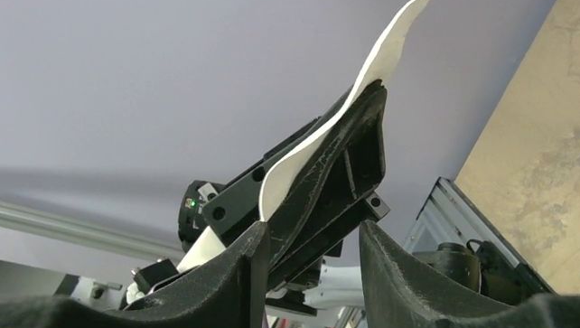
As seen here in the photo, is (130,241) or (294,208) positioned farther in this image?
(130,241)

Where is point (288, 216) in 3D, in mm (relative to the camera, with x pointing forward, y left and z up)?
(209, 0, -28)

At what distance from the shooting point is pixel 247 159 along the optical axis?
2.283ft

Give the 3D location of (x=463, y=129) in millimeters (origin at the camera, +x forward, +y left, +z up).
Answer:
(682, -310, 61)

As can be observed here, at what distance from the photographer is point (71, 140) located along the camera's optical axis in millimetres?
673

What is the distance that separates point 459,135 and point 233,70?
40.6 cm

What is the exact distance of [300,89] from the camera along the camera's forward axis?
2.131ft

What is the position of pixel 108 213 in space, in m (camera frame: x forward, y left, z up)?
(0.730, 0.327, -0.091)

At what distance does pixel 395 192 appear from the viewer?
737mm

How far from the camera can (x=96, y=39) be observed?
2.006 feet

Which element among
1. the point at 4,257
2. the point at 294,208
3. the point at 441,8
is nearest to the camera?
the point at 294,208

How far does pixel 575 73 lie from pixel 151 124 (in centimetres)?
62.8

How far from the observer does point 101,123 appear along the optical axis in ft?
2.174

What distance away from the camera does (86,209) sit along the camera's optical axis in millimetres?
725

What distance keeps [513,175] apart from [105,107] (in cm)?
63.7

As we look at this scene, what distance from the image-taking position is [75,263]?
0.931 metres

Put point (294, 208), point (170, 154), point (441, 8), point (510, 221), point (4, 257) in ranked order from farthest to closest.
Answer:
1. point (4, 257)
2. point (170, 154)
3. point (441, 8)
4. point (510, 221)
5. point (294, 208)

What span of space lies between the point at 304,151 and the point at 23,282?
3.852 m

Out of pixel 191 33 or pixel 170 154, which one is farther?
pixel 170 154

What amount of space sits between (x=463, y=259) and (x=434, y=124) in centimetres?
32.2

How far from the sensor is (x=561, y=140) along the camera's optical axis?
0.482 metres

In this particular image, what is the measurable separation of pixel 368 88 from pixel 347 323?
2.827 ft

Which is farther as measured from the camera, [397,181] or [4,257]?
[4,257]
